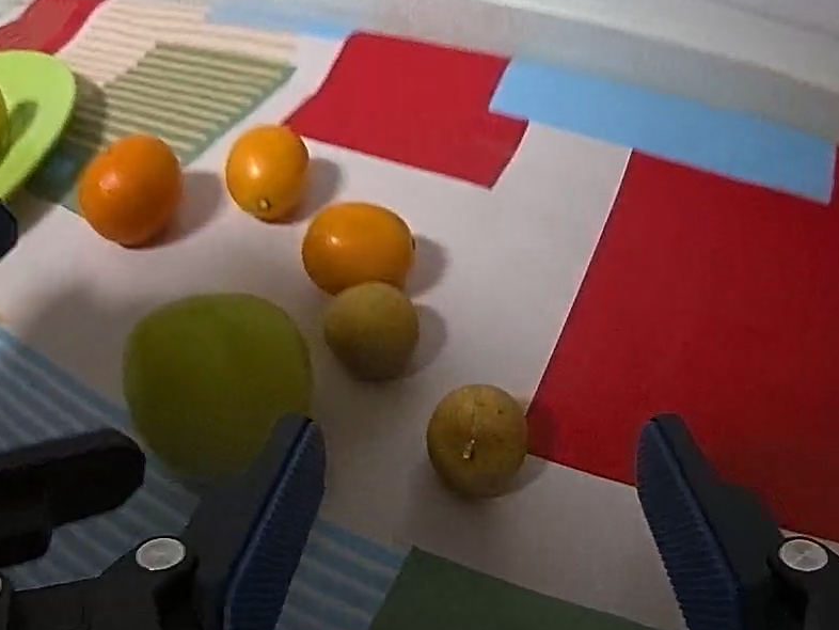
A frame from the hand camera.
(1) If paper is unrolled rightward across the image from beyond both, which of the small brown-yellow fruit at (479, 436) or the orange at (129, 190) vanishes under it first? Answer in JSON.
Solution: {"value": "the orange"}
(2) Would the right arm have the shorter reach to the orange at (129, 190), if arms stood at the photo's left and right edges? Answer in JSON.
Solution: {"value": "no"}
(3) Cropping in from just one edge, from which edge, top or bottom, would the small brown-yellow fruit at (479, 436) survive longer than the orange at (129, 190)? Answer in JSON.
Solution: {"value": "top"}
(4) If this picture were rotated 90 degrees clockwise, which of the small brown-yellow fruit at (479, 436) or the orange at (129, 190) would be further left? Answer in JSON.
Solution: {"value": "the small brown-yellow fruit"}
